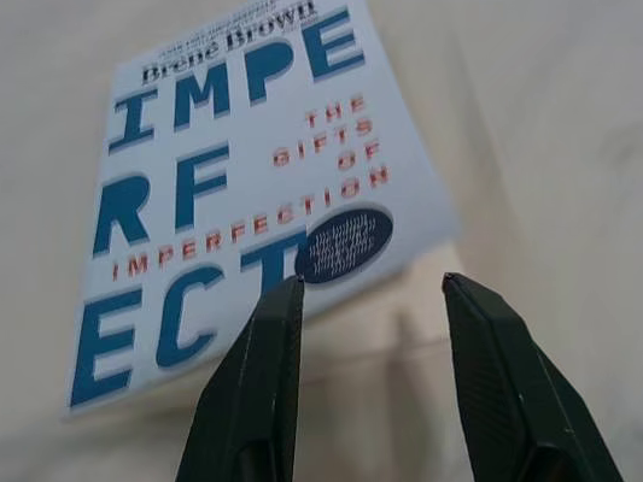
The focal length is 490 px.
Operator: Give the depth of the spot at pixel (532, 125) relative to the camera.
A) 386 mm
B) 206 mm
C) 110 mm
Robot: B
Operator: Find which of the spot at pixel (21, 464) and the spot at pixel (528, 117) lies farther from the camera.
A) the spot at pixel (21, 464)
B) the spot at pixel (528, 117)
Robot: B
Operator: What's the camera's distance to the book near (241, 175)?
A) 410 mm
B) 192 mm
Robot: B
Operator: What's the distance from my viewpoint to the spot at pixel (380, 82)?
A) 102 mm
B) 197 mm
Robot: B
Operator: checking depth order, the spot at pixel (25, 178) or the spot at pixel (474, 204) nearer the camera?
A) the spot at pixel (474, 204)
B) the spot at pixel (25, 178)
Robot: A
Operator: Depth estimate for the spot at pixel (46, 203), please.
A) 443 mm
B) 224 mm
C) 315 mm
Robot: B
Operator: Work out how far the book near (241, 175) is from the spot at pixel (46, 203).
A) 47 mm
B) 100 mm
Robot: B
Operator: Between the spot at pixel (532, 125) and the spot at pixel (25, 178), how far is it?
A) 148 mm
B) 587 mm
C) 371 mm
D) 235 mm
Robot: D
